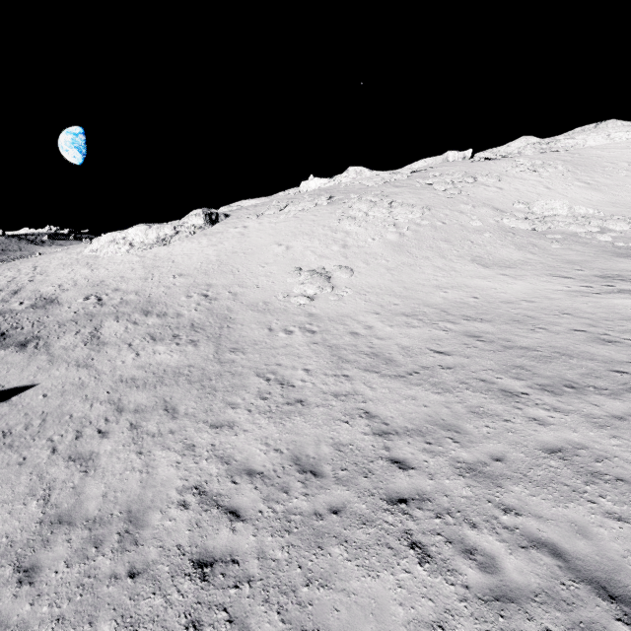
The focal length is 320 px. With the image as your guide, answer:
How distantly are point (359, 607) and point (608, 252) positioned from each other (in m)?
24.8

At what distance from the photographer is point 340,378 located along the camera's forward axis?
11.7 meters

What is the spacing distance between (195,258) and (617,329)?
27.5 meters

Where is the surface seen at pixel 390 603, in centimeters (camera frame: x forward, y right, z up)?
(524, 125, -479)

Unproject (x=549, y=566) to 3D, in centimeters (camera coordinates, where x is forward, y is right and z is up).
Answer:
(546, 406, -435)

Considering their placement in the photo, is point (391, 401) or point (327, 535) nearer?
point (327, 535)

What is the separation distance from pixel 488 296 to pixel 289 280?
1184 cm

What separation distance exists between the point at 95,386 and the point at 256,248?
17.0 metres

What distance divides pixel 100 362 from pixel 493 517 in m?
15.8

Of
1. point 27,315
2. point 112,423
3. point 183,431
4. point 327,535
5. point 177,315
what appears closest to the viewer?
point 327,535

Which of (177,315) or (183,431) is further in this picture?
(177,315)

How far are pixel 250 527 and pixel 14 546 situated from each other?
17.3 feet

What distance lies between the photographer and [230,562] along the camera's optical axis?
20.3 ft

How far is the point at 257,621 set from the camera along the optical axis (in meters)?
5.23

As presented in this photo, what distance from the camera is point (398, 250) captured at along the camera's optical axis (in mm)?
22953

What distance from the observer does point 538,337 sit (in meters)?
12.6

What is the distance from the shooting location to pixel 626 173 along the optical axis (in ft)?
109

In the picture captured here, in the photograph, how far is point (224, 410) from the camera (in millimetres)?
10711

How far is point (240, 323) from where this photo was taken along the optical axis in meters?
17.0

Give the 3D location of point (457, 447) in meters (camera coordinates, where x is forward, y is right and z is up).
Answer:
(8.19, 3.70, -3.42)

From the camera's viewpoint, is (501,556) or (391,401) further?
(391,401)

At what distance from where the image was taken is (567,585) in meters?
5.19

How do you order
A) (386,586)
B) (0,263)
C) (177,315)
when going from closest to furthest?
(386,586), (177,315), (0,263)
